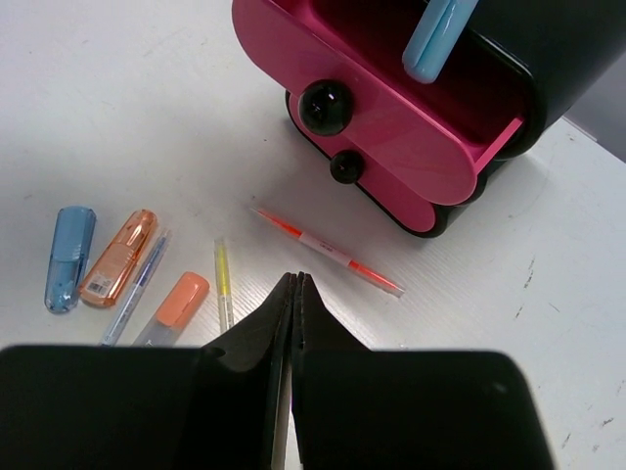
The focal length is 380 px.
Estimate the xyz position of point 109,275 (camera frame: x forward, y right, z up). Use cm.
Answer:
(29.1, -15.6, -2.7)

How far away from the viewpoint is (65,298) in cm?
28.3

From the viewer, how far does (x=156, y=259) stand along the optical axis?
0.31 m

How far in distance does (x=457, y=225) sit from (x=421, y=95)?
163 millimetres

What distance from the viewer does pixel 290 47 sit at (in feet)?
0.71

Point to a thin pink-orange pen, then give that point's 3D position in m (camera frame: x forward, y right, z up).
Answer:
[328, 252], at (0.337, 0.013, -0.010)

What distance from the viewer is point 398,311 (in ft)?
1.07

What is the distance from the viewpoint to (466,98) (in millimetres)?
239

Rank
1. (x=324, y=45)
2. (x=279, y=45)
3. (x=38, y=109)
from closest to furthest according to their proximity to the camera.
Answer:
(x=324, y=45) → (x=279, y=45) → (x=38, y=109)

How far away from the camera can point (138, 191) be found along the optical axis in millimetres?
338

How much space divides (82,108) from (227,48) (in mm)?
167

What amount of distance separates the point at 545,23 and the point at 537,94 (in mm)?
51

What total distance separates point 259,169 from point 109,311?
178 millimetres

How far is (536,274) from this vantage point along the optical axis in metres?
0.36

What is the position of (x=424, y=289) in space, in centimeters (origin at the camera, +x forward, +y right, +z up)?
(34.0, 9.9, -4.3)

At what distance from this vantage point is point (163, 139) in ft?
1.20

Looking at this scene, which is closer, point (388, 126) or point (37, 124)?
point (388, 126)

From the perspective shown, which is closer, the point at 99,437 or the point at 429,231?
the point at 99,437
